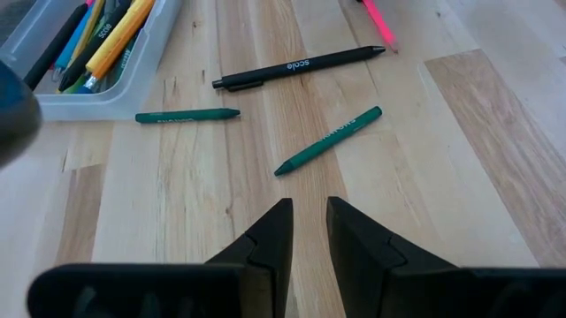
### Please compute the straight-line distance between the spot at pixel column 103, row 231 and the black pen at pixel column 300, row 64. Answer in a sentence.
The black pen at pixel column 300, row 64 lies at a distance from the spot at pixel column 103, row 231 of about 19.2 cm.

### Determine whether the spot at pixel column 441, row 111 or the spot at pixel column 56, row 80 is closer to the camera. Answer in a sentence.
Measured from the camera, the closer of the spot at pixel column 441, row 111 and the spot at pixel column 56, row 80 is the spot at pixel column 441, row 111.

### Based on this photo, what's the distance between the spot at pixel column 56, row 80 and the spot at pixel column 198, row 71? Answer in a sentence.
The distance of the spot at pixel column 56, row 80 from the spot at pixel column 198, row 71 is about 13.1 cm.

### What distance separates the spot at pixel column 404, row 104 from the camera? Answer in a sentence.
The distance from the camera to the spot at pixel column 404, row 104 is 21.1 cm.

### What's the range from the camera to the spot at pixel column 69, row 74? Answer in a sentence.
Relative to the camera, the spot at pixel column 69, row 74 sits at a depth of 24.7 cm.

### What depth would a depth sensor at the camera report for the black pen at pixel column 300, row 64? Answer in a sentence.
Looking through the camera, the black pen at pixel column 300, row 64 is about 23.5 cm away.

